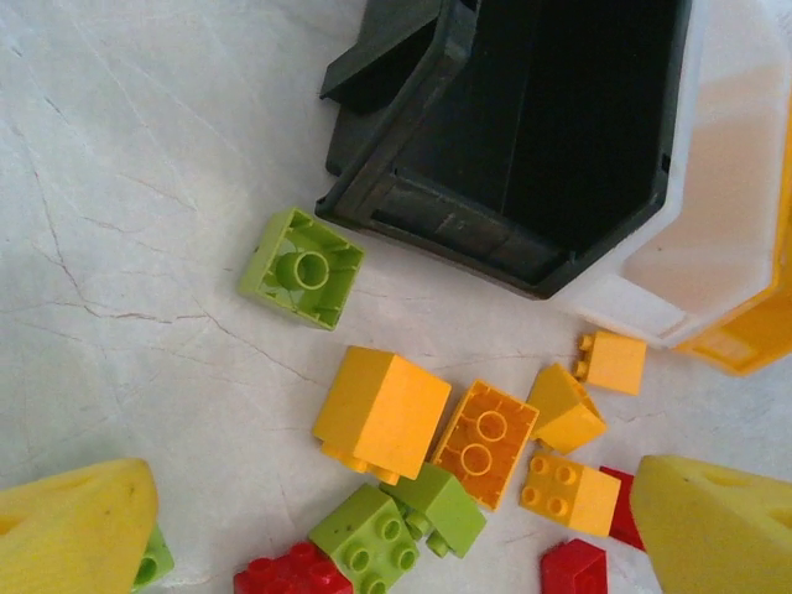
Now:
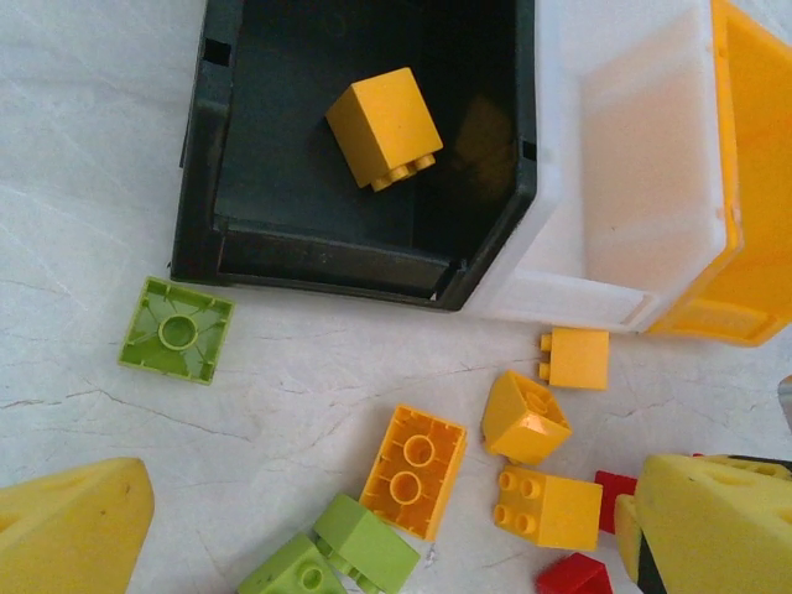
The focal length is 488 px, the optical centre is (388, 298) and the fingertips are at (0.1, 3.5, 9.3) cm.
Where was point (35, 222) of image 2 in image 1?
[172, 121]
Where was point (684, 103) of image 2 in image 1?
[756, 147]
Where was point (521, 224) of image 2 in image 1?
[639, 230]
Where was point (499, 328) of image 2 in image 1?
[550, 322]
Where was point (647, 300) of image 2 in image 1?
[687, 320]
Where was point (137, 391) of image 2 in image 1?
[244, 324]
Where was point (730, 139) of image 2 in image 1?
[788, 189]
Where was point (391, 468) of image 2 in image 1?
[461, 439]
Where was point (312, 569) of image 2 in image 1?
[392, 521]
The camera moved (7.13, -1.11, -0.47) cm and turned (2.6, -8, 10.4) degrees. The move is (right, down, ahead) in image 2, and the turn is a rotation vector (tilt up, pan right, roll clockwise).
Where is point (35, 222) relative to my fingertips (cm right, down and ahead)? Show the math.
In image 1: (172, 121)
Lens distortion: small
Corrected for the turn = (172, 121) rotated by (-2.6, 8, -10.4) degrees = (227, 187)
Disparity in x = 227 - 35 = 192 px
Pixels from centre = 227 - 388 = -161 px
Depth = (focal length * move right - pixels from centre * move ahead) / disparity = (488 * 7.13 - (-161) * (-0.47)) / 192 = (3479.44 - 75.67) / 192 = 3403.77 / 192 = 17.7 cm
Right of the camera ≈ -13.0 cm
Down from the camera ≈ -2.8 cm
Offset = (right, down, depth) - fingertips = (-13.0, -2.8, 17.7) - (0.1, 3.5, 9.3) = (-13.1, -6.3, 8.4) cm
Between the fingers? no
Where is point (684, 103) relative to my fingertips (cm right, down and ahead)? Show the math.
In image 1: (756, 147)
Lens distortion: small
Corrected for the turn = (756, 147) rotated by (-2.6, 8, -10.4) degrees = (831, 77)
Disparity in x = 831 - 684 = 147 px
Pixels from centre = 831 - 388 = 443 px
Depth = (focal length * move right - pixels from centre * move ahead) / disparity = (488 * 7.13 - 443 * (-0.47)) / 147 = (3479.44 - (-208.21)) / 147 = 3687.65 / 147 = 25.1 cm
Right of the camera ≈ 15.5 cm
Down from the camera ≈ -10.2 cm
Offset = (right, down, depth) - fingertips = (15.5, -10.2, 25.1) - (0.1, 3.5, 9.3) = (15.4, -13.7, 15.8) cm
Between the fingers? no
